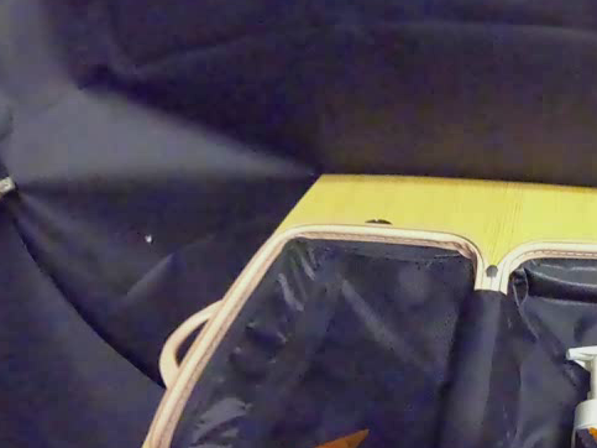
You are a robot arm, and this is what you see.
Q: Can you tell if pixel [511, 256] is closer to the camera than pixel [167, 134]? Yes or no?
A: yes
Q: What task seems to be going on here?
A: Something seems to be getting packed into or taken out of an open case.
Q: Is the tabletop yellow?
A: Yes, the visible part of the tabletop is yellow.
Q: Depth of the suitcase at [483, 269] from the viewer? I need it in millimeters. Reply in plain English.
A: Looks like 293 mm.
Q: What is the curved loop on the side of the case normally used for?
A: Carrying the case
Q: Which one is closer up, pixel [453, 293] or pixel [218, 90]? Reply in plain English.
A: Pixel [453, 293] is closest.
